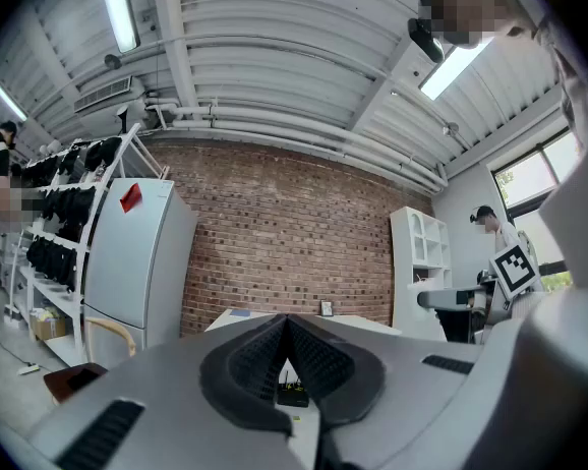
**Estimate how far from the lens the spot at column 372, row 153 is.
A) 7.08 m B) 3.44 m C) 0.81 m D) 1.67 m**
D

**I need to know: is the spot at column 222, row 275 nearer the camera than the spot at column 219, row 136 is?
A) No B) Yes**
B

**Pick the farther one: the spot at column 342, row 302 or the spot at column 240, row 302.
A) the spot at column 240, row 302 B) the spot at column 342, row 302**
B

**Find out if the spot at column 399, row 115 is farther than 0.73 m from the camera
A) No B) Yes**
B

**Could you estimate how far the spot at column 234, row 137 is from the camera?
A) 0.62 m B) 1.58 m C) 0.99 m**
B

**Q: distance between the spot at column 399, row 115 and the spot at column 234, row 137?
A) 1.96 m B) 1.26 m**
A

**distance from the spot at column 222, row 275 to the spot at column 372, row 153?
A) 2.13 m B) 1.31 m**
A

